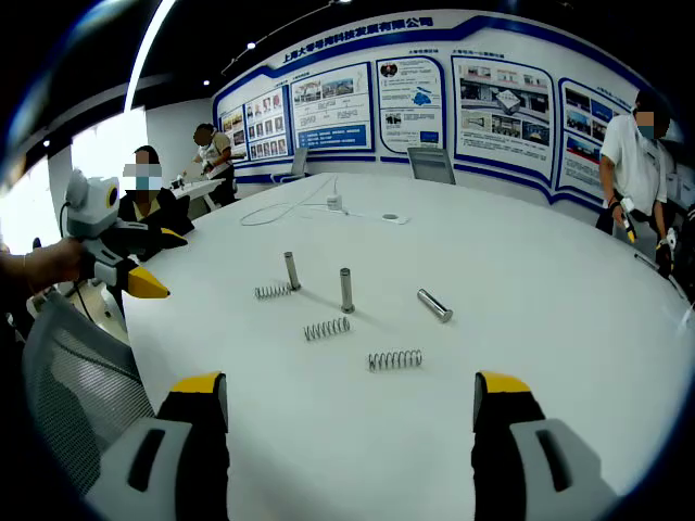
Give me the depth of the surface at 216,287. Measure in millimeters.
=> Approximately 338 mm
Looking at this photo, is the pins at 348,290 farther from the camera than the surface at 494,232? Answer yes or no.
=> No
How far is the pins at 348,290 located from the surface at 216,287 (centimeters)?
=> Approximately 23.7 cm
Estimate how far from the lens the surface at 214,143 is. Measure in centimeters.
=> Approximately 193.9 cm
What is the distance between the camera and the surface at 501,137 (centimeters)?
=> Approximately 144.0 cm
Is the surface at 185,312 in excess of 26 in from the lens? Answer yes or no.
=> No
